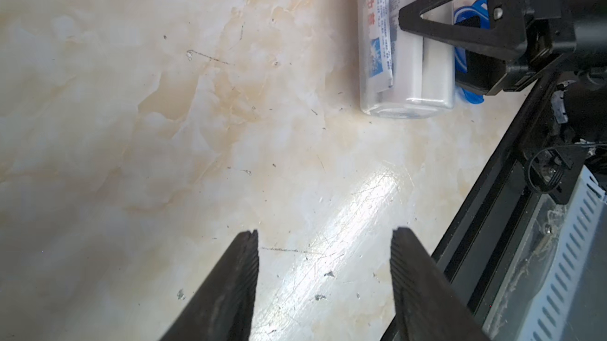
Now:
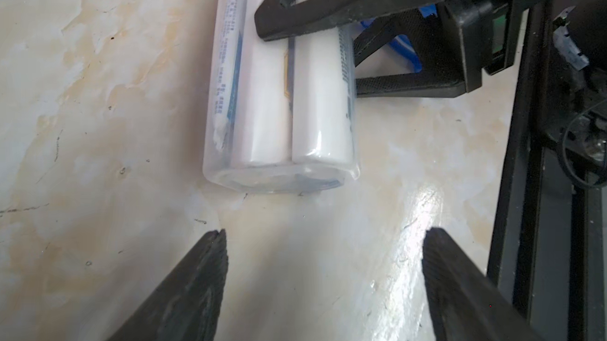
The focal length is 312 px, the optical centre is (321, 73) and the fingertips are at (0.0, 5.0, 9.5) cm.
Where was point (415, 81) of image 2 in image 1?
[461, 78]
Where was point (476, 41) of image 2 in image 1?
[509, 80]
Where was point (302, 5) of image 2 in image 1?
[435, 23]
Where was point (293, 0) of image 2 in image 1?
[425, 12]
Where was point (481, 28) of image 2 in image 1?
[516, 76]
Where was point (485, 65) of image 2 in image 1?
[505, 88]
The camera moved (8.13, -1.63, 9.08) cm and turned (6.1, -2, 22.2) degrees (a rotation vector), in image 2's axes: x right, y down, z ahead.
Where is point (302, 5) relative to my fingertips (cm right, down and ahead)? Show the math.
In image 1: (435, 23)
Lens distortion: small
Without the rotation = (435, 23) rotated by (-6.1, 2, -22.2) degrees = (424, 14)
Shift in x = 424 - 302 = 122 px
Pixels from centre = 424 - 321 = 103 px
Depth = (focal length · move right - pixels from centre · move ahead) / shift = (312 · 8.13 - 103 · 9.08) / 122 = (2536.56 - 935.24) / 122 = 1601.32 / 122 = 13.1 cm
Right of the camera ≈ -0.8 cm
Down from the camera ≈ -2.7 cm
Offset = (right, down, depth) - fingertips = (-0.8, -2.7, 13.1) - (0.0, 5.0, 9.5) = (-0.8, -7.7, 3.6) cm
If I closed now, would that point be between the fingertips? no
